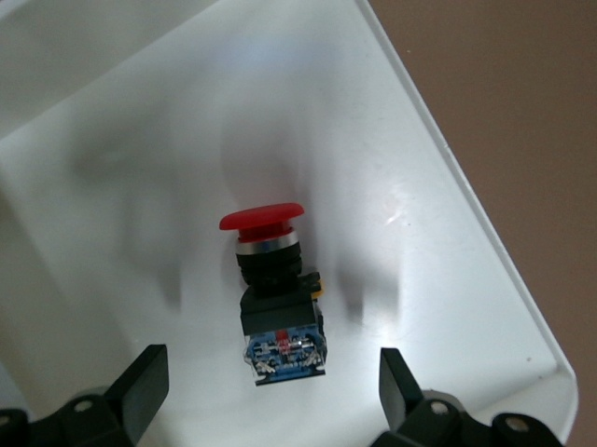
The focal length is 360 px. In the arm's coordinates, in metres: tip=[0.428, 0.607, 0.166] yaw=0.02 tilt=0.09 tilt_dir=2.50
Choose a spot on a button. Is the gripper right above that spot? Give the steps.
Button: at (270, 270)
Spot straight below the gripper: (277, 356)
Error right in the picture ≈ -0.001 m
Error up in the picture ≈ 0.040 m
Picture right, in the arm's axes = (cos(yaw), sin(yaw)) = (cos(0.02), sin(0.02)) = (1.000, 0.020)
Picture up, in the arm's axes = (-sin(yaw), cos(yaw)) = (-0.020, 1.000)
Move = error right × picture right + error up × picture up = -0.001 × (1.000, 0.020) + 0.040 × (-0.020, 1.000) = (-0.002, 0.040) m
Goal = tip + move = (0.428, 0.607) + (-0.002, 0.040) = (0.426, 0.647) m
Distance to move = √((-0.002)² + 0.040²) = 0.040 m
Lined up (within 0.02 m)? 0.040 ≥ 0.02, so no
